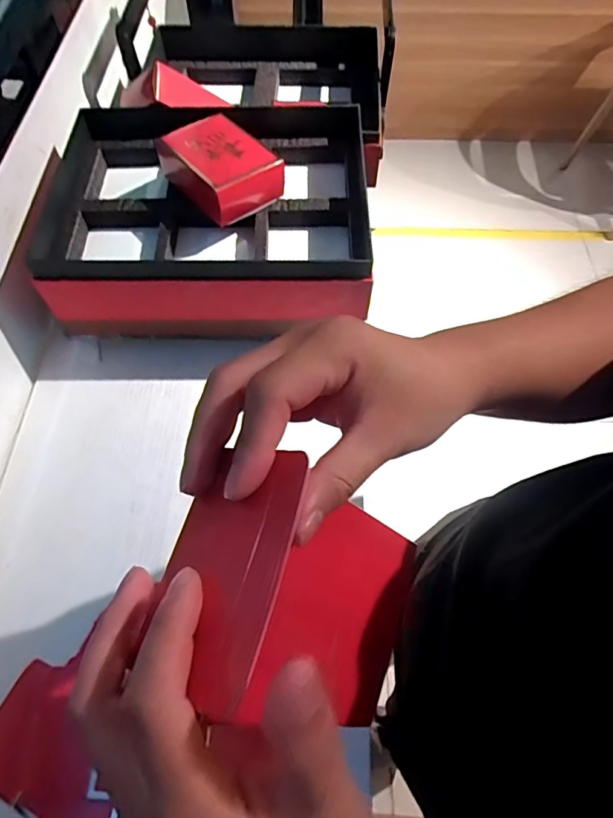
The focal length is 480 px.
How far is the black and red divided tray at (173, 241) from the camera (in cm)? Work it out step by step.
Edge pixels: (34, 231), (371, 231)
Actual span ~ 41.1 cm
Apparent span = 371 - 34 = 337 px
Depth = focal length * actual span / apparent span = 480 * 41.1 / 337 = 58.5 cm
